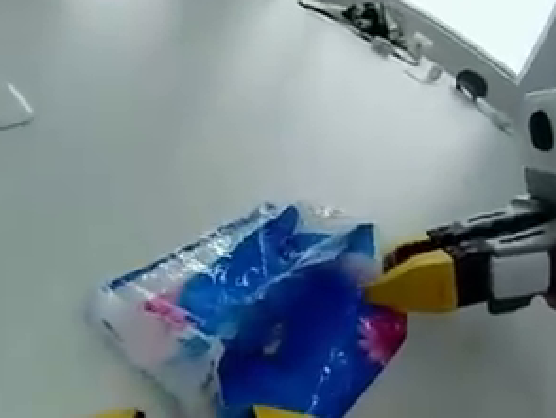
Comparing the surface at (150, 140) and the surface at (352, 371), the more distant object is the surface at (150, 140).
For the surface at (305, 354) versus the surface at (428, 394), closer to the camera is the surface at (305, 354).
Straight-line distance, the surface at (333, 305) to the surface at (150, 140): 158 mm.
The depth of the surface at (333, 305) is 187 mm.
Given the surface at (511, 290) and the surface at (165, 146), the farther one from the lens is the surface at (165, 146).
